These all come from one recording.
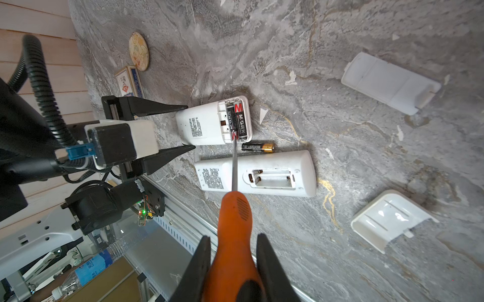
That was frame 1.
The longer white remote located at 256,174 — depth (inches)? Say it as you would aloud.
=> nine inches
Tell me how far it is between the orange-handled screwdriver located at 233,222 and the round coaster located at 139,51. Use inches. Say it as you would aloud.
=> thirteen inches
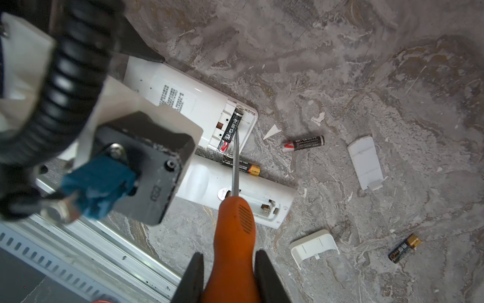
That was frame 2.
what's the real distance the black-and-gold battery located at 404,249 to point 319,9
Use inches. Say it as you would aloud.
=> eleven inches
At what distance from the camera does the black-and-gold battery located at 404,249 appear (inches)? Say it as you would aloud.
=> eleven inches
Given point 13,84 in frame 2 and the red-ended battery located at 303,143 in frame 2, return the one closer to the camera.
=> point 13,84 in frame 2
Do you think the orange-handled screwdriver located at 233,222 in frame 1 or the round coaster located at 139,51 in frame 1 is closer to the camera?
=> the orange-handled screwdriver
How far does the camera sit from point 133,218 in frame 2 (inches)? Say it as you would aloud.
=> three inches
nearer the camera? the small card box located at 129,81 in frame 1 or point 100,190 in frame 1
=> the small card box located at 129,81 in frame 1
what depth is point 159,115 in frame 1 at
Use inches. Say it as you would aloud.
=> thirteen inches
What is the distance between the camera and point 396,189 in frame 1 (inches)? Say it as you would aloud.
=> six inches
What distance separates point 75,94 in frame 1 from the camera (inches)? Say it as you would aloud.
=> twenty-one inches
